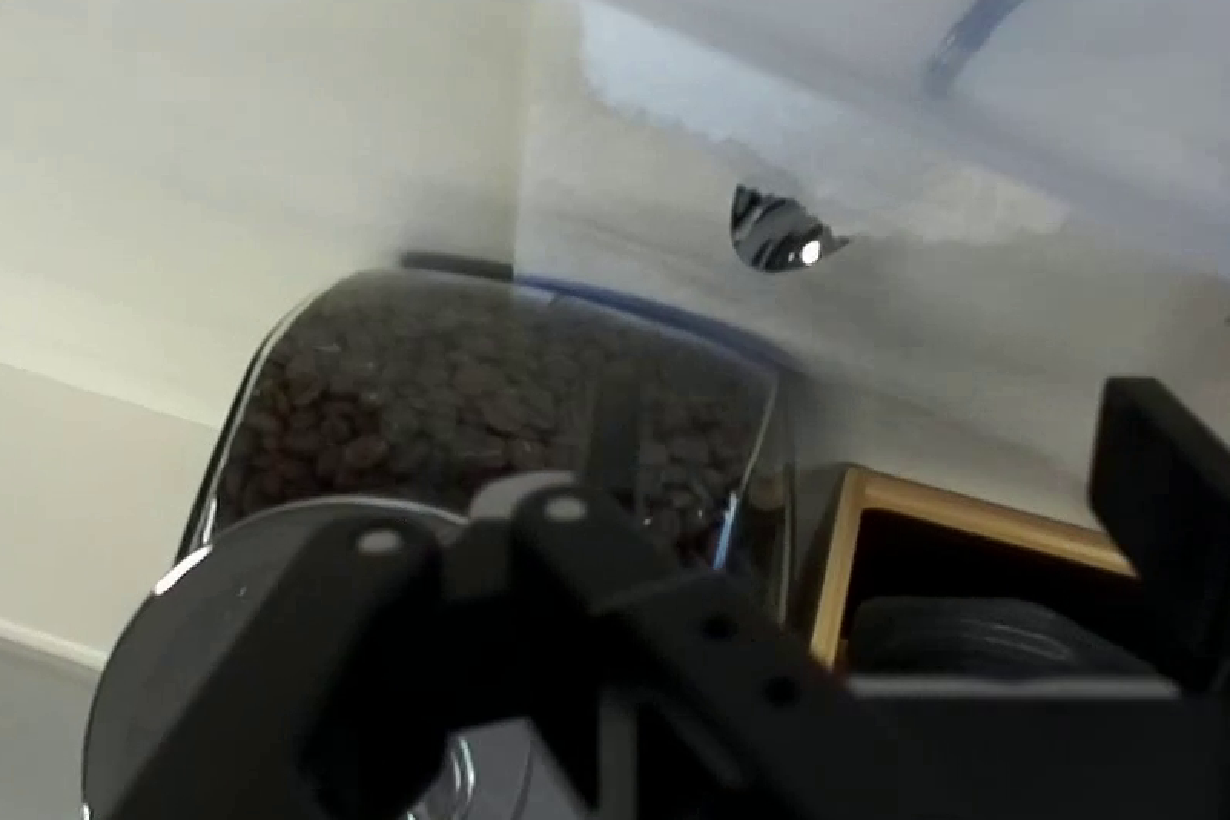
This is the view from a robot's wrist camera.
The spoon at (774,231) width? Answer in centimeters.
1.9 centimeters.
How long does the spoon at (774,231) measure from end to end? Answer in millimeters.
27 millimeters.
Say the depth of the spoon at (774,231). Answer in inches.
11.1 inches.
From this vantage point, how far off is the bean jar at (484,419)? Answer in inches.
10.8 inches.
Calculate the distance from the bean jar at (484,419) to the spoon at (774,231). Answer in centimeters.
8.5 centimeters.
